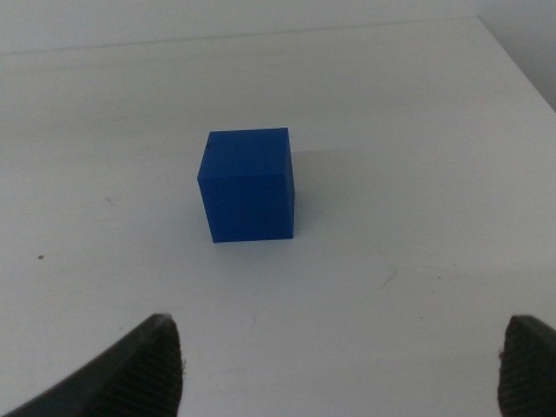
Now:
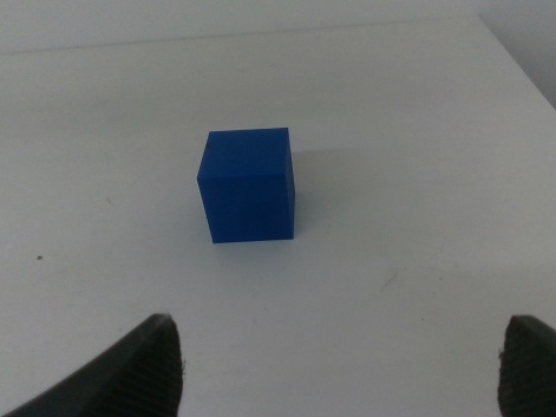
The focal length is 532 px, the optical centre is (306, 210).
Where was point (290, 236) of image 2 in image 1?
[290, 236]
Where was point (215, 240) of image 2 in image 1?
[215, 239]
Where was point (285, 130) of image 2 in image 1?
[284, 130]
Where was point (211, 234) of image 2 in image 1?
[212, 233]
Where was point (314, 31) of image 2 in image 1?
[314, 31]
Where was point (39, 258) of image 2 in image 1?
[40, 257]
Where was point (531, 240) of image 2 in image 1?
[530, 240]
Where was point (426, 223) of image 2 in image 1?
[426, 223]
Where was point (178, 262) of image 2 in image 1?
[178, 262]
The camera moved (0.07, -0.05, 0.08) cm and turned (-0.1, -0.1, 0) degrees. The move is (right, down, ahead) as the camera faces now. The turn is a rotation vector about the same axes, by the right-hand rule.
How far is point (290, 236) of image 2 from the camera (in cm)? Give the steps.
In image 1: (290, 236)
Lens distortion: small
Without the rotation = (290, 236) rotated by (0.1, 0.1, 0) degrees = (291, 235)
Parallax in x = 291 - 290 = 1 px, too small to triangulate
Depth by eye ≈ 33.3 cm
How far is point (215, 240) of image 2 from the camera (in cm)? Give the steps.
In image 1: (215, 239)
Lens distortion: small
Without the rotation = (215, 239) rotated by (0.1, 0.1, 0) degrees = (216, 238)
Parallax in y = 238 - 240 = -2 px, too small to triangulate
Depth by eye ≈ 33.2 cm
